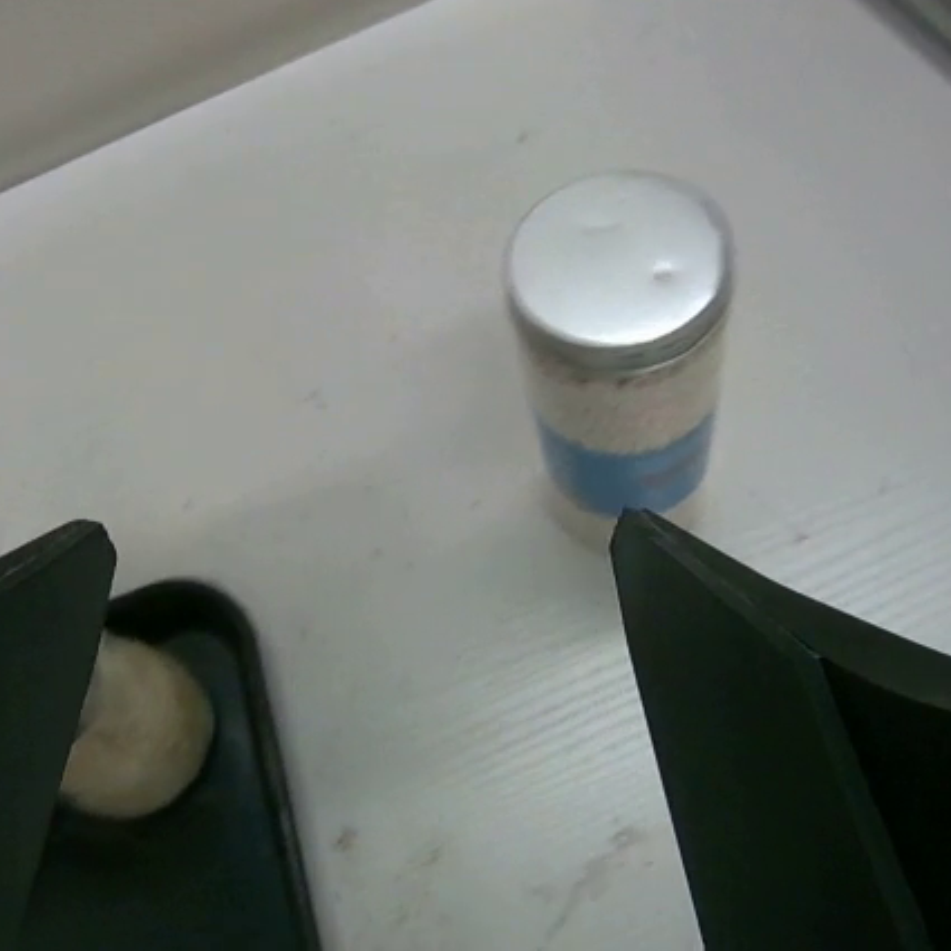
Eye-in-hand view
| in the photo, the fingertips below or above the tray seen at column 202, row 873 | Above |
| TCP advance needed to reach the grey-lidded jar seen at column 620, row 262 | 95 millimetres |
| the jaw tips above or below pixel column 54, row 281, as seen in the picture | Below |
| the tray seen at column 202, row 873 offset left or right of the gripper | Left: 63 millimetres |
